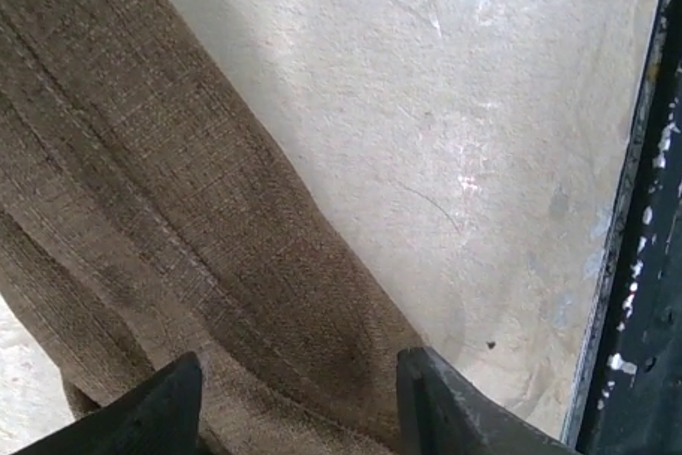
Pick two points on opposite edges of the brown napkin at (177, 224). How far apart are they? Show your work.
Real size ≈ 8.5 cm
Endpoints: (33, 332), (278, 150)
Size in the image = √((278 − 33)² + (332 − 150)²) = 305 px
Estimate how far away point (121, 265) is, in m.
0.166
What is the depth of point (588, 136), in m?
0.192
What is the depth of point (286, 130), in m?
0.180
